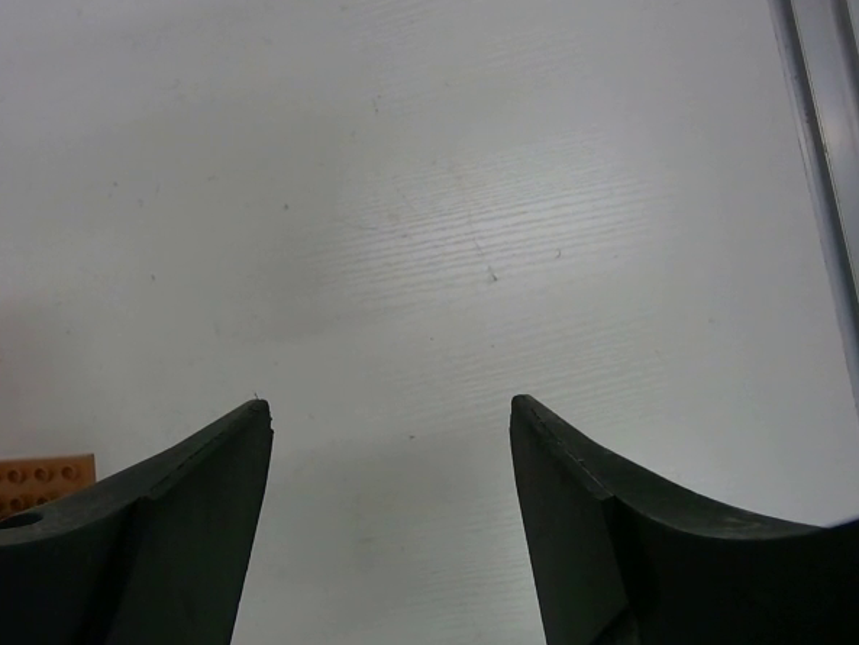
**Question:** Would the metal rail @ column 827, row 144 have to move rightward in the image to sit directly above or below the tan brick @ column 38, row 484?
Options: no | yes
**Answer:** no

**Question:** Suppose something hits the tan brick @ column 38, row 484 on the side next to the metal rail @ column 827, row 144. Does the tan brick @ column 38, row 484 move right or left in the image?
Options: right | left
**Answer:** left

